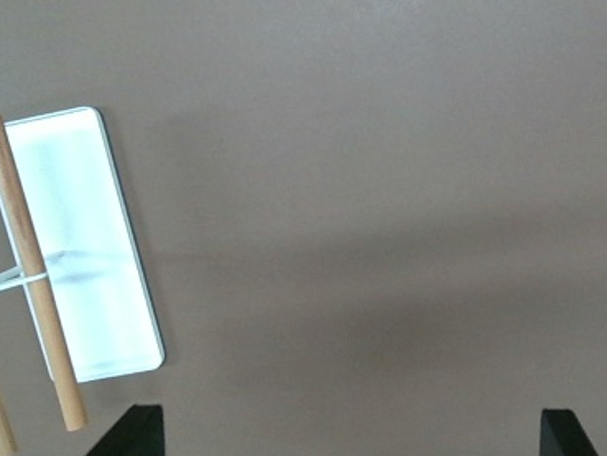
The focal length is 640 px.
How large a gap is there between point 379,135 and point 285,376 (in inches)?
9.29

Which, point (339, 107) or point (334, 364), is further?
point (334, 364)

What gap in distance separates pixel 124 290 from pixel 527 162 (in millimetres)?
376

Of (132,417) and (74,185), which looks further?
(74,185)

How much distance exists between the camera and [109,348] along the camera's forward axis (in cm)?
62.2

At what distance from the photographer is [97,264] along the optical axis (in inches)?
23.88

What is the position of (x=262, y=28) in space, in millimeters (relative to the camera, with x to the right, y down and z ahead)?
(-34, -169, 539)

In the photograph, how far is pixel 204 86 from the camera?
0.559 metres

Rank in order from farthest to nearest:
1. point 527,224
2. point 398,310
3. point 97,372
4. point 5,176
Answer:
point 97,372, point 398,310, point 527,224, point 5,176

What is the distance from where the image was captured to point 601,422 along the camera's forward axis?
55.9 cm

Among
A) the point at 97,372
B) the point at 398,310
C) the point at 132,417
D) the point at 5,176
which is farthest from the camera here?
the point at 97,372

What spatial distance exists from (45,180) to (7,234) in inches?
2.53

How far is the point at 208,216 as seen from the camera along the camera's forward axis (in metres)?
0.583

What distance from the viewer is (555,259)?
0.536 m

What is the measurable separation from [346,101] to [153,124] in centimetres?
17.0

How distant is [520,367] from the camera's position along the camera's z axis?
1.843ft

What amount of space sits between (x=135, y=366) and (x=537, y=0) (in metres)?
0.481

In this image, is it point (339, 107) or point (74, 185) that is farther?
point (74, 185)

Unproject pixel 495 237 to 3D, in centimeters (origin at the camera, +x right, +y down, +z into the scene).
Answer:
(16.8, 0.9, 54.1)

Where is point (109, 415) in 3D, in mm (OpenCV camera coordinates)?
(-178, 174, 640)

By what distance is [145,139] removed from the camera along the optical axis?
1.894 ft

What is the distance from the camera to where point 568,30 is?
494 mm

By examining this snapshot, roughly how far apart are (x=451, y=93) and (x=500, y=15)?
0.076 metres
